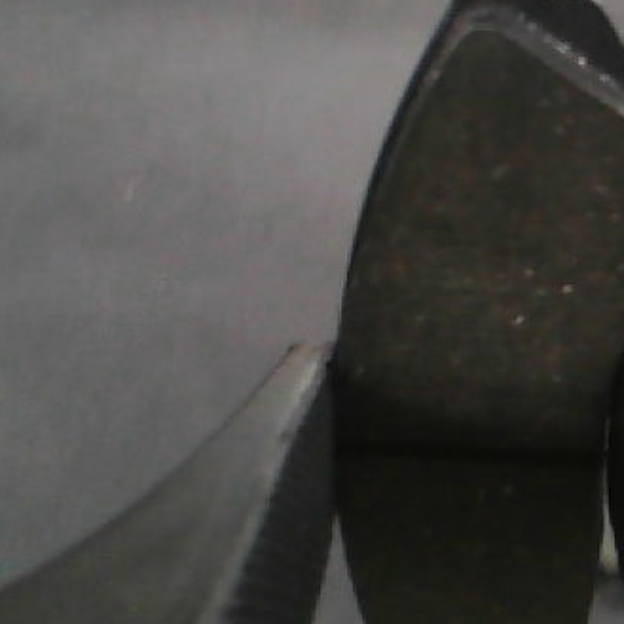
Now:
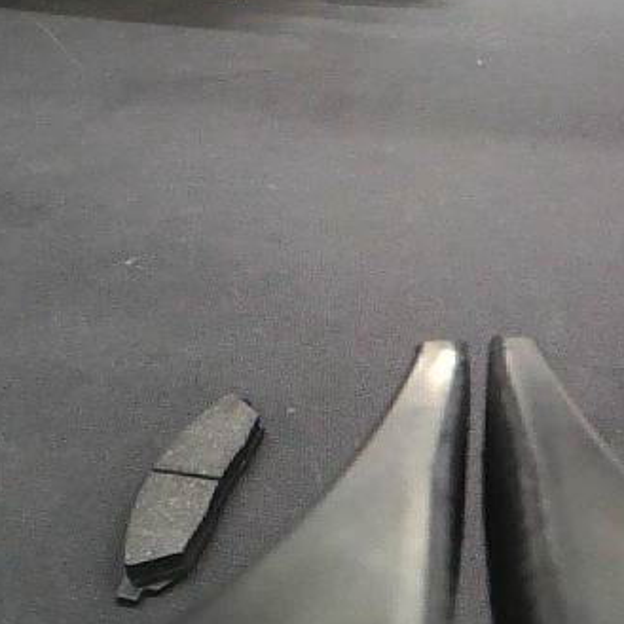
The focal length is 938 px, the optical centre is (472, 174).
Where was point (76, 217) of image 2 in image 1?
[73, 141]
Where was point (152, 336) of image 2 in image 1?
[158, 274]
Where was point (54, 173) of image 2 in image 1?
[46, 92]
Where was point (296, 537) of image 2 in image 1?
on the gripper
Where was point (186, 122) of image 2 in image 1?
[183, 31]
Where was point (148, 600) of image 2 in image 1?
hidden
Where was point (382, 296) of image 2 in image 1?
hidden
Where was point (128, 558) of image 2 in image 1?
hidden
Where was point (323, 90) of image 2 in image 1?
out of view
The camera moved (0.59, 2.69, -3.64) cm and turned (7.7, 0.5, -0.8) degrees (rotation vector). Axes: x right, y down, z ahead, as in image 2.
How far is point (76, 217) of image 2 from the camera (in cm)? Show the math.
Match in image 1: (73, 141)
Lens distortion: small
With the camera's turn undone = (73, 141) rotated by (-7.7, -0.5, 0.8) degrees = (61, 262)
Shift in y = 262 - 217 = 45 px
Pixels from centre = 262 - 174 = 88 px
Depth = (focal length × move down - pixels from centre × move ahead) / shift = (938 × 2.69 - 88 × (-3.64)) / 45 = (2523.22 - (-320.32)) / 45 = 2843.54 / 45 = 63.2 cm
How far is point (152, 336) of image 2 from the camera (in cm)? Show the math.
Match in image 1: (158, 274)
Lens distortion: small
With the camera's turn undone = (158, 274) rotated by (-7.7, -0.5, 0.8) degrees = (139, 400)
Shift in y = 400 - 336 = 64 px
Pixels from centre = 400 - 174 = 226 px
Depth = (focal length × move down - pixels from centre × move ahead) / shift = (938 × 2.69 - 226 × (-3.64)) / 64 = (2523.22 - (-822.64)) / 64 = 3345.86 / 64 = 52.3 cm
